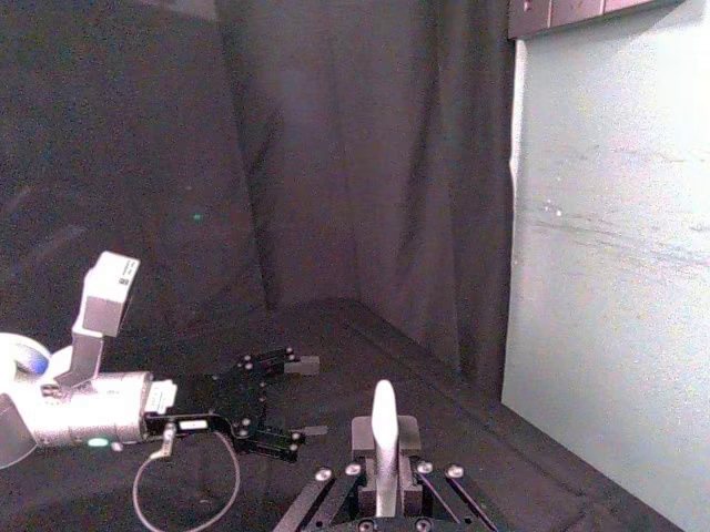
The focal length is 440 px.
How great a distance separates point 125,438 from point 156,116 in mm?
478

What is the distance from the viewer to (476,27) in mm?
699

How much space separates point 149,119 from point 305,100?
23.7cm

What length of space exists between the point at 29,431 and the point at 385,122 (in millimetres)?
623

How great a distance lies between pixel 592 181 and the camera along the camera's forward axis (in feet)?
2.243

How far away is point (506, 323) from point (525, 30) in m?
0.548

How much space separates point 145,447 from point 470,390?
39.9 cm

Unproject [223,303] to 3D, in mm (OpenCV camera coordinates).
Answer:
(-230, 64, 768)

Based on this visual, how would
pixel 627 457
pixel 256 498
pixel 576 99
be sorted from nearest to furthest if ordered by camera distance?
pixel 256 498
pixel 576 99
pixel 627 457

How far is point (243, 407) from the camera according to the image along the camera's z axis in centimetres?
37.2

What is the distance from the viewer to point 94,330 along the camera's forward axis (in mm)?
282

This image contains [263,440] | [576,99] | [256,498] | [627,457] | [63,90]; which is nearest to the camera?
[263,440]

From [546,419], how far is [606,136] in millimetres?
571

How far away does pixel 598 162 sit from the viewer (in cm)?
66.7

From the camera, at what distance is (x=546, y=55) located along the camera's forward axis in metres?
0.698

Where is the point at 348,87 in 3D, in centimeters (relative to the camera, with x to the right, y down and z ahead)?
(-0.9, -29.1, 70.4)

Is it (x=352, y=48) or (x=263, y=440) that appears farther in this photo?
(x=352, y=48)

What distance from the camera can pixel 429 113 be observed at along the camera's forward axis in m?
0.739

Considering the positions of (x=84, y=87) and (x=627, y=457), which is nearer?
(x=84, y=87)

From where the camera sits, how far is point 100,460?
1.574 ft

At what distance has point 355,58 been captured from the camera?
0.690 m

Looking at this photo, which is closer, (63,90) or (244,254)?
(63,90)

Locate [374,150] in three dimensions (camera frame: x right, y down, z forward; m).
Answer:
(0.034, -0.200, 0.746)
